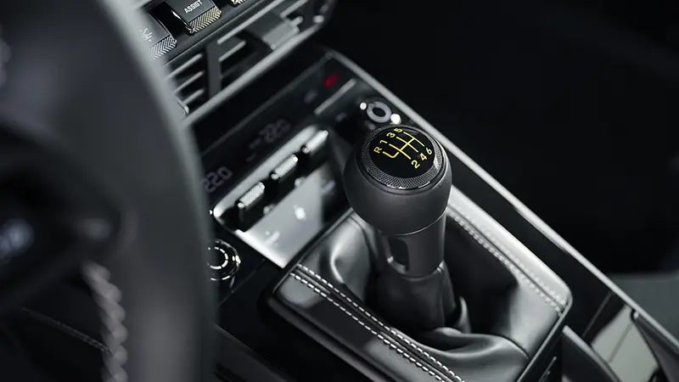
What is the distance between the camera and the gear shift lever (cm)? 70.2 centimetres
